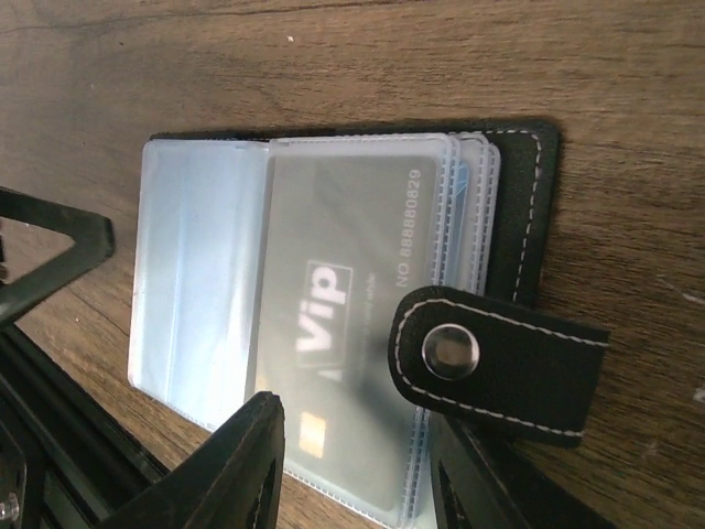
<question>Which is closer to the camera if you compare point [581, 60] and the holder at [199, 277]? Tell me briefly.</question>
<answer>Point [581, 60].</answer>
<question>Of the grey credit card at [332, 287] and point [670, 466], which has the smaller depth? Tell me briefly.</question>
<answer>Point [670, 466] is the nearer one.</answer>
<question>Depth estimate for point [581, 282], please. Tell me briefly.</question>
<answer>About 8.9 centimetres from the camera.</answer>
<question>How far does point [327, 271] lie from the point of view of this shot? Tell me briefly.</question>
<answer>About 11.3 centimetres from the camera.</answer>
<question>Of point [355, 224] and point [621, 152], which sits deeper in the scene? Tell me briefly.</question>
<answer>That would be point [355, 224].</answer>
<question>How far is point [397, 289] from where the picture was taken? Tell me briefly.</question>
<answer>Maybe 10.2 centimetres.</answer>
